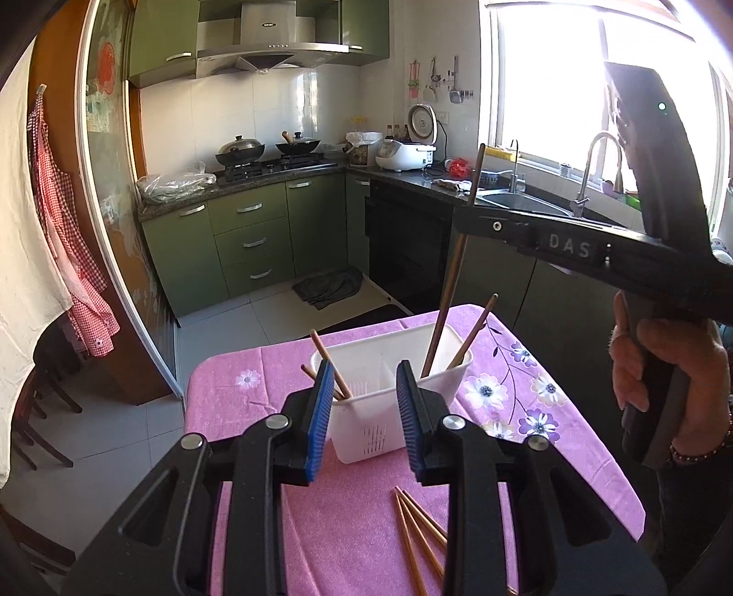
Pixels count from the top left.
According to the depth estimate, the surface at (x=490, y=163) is 1.4 meters from the camera.
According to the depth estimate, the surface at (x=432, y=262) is 1.3 meters from the camera.
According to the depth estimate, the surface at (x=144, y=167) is 1.3 meters from the camera.
